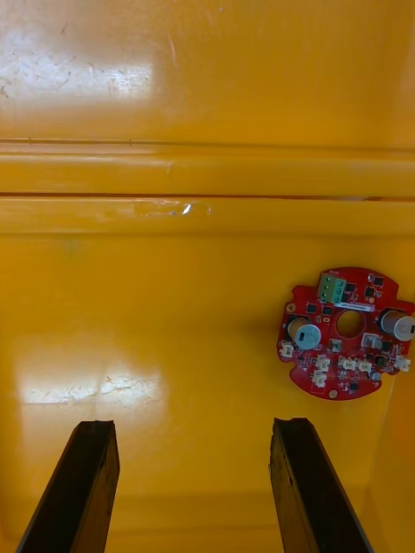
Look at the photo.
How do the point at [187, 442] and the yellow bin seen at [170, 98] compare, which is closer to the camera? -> The yellow bin seen at [170, 98].
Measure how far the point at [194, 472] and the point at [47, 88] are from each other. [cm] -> Approximately 28.3 centimeters.
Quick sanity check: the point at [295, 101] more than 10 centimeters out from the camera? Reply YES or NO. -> YES.
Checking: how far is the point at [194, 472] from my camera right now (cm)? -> Approximately 27.7 centimeters.
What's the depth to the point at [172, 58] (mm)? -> Approximately 177 millimeters.
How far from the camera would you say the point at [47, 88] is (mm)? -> Approximately 177 millimeters.
